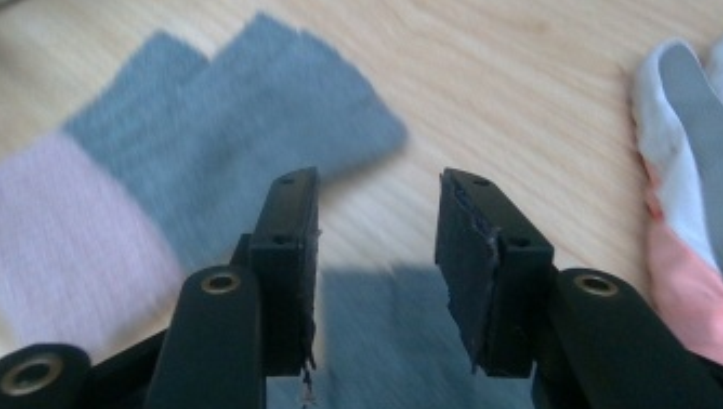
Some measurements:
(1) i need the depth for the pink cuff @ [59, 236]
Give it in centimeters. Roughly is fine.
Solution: about 15 cm
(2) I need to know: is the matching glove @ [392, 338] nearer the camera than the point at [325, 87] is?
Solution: yes
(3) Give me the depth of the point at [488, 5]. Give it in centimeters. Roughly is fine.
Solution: about 24 cm
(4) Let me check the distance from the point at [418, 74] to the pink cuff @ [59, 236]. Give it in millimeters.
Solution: about 157 mm
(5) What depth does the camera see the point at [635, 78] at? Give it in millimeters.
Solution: about 208 mm
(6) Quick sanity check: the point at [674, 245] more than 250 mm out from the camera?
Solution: no
